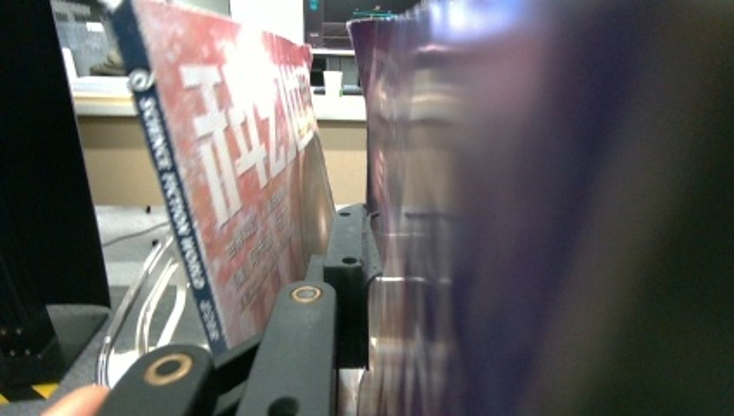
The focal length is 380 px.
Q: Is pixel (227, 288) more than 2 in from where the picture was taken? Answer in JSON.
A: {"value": true}
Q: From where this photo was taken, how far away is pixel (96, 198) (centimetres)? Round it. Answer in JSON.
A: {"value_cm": 140}
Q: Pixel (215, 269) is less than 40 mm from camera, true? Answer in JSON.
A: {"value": false}
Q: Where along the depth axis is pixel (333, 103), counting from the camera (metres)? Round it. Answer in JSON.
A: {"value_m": 1.41}
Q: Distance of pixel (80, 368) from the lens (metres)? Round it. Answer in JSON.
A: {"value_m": 1.11}
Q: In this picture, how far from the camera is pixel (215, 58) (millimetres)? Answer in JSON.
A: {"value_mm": 99}
